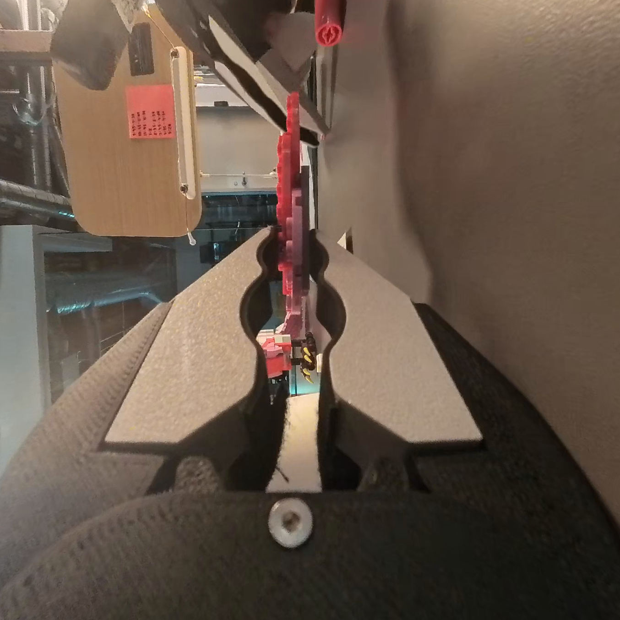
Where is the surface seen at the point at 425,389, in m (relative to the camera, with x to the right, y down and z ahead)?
(0.023, 0.015, 0.077)

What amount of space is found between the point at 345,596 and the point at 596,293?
0.183 ft

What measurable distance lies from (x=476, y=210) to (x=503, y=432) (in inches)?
1.95

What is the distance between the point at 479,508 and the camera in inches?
2.37

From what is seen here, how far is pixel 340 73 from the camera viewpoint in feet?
0.699

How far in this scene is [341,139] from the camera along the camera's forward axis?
219mm

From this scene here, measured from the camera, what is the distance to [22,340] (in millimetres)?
2721

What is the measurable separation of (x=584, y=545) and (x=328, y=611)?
0.038m

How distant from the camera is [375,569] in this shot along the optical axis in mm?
50

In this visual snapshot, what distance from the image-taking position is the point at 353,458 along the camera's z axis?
3.19 inches

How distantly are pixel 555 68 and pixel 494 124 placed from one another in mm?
17

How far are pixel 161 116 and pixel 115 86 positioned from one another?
89 mm

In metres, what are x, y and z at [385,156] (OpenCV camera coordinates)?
(0.031, -0.064, 0.146)

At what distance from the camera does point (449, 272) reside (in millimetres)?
103

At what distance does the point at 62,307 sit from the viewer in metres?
3.723

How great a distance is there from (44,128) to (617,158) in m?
4.142

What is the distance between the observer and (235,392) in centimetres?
7.4

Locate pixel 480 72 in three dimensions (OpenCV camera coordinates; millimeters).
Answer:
(39, -56, 82)
